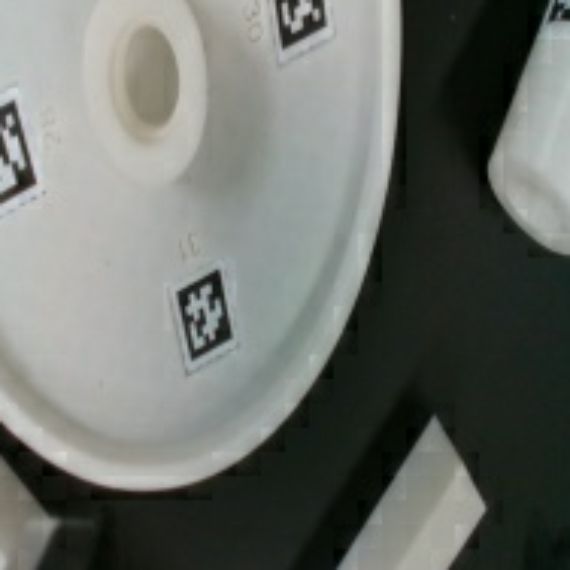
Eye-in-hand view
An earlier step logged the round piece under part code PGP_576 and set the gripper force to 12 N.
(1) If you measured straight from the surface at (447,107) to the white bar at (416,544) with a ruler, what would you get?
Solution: approximately 4.6 inches
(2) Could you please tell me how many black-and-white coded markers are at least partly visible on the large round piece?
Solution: There are three coded markers at least partly visible on it.
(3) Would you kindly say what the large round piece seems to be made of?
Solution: It seems to be made of plastic.
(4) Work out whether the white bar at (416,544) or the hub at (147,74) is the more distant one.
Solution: the white bar
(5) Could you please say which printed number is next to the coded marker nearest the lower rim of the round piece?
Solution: The number 31
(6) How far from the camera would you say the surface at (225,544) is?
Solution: approximately 9.6 inches
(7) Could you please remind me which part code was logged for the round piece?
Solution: PGP_576
